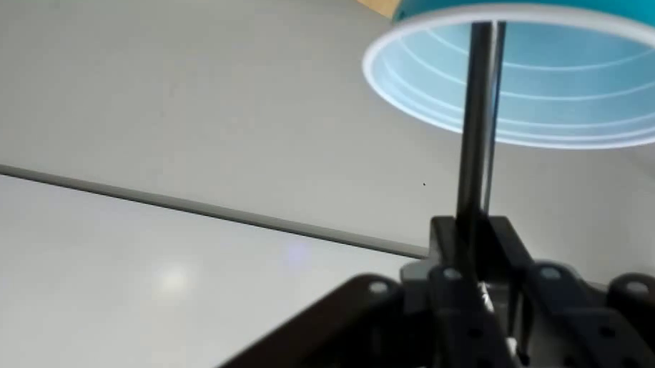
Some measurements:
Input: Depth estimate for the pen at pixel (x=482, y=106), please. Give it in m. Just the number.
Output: 0.151
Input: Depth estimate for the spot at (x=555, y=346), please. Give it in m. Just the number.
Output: 0.103
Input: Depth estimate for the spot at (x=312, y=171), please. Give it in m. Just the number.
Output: 1.292
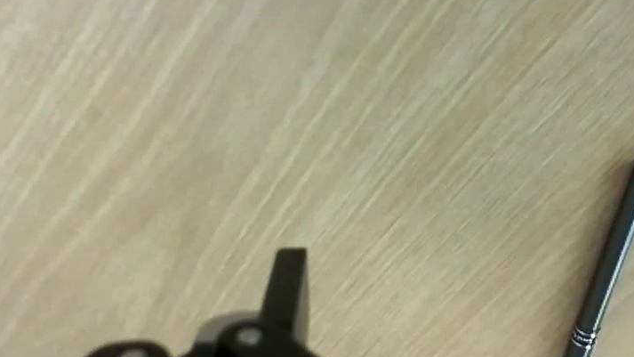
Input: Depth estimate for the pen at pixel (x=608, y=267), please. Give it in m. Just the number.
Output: 0.275
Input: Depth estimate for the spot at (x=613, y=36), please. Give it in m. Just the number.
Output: 0.240
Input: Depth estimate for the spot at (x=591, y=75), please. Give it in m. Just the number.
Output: 0.247
